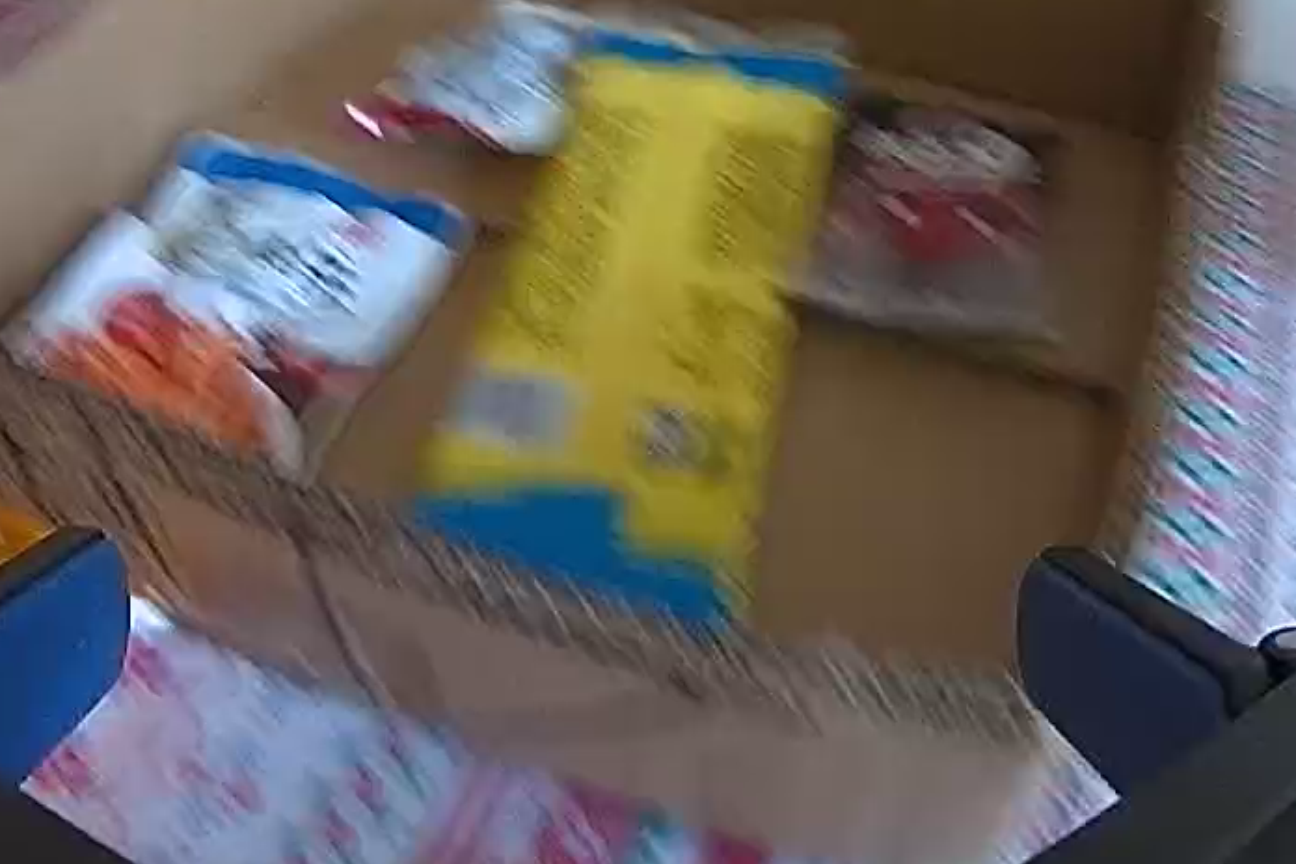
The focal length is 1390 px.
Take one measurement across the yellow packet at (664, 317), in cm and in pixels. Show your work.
True span ~ 6.4 cm
Edge pixels: (502, 286), (792, 342)
Apparent span = sqrt((792 - 502)**2 + (342 - 286)**2) = 295 px
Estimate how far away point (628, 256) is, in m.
0.31
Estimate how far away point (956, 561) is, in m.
0.26
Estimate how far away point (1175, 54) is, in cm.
35.9
